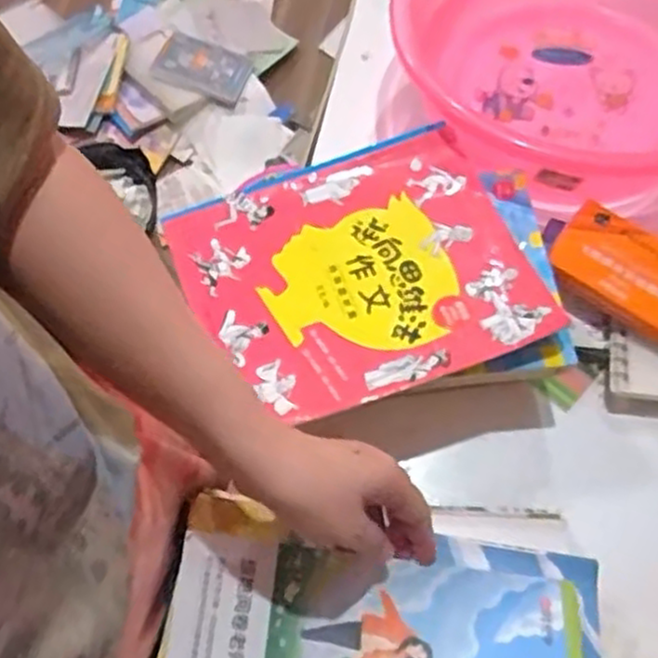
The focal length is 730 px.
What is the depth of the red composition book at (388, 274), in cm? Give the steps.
Endpoints: (201, 325), (533, 215)
Physical size ~ 27.6 cm
Size in pixels = sqrt((533 - 201)**2 + (325 - 215)**2) = 350 px
Distance from the camera = focal length * physical size / size in pixels = 730 * 27.6 / 350 = 57.6 cm
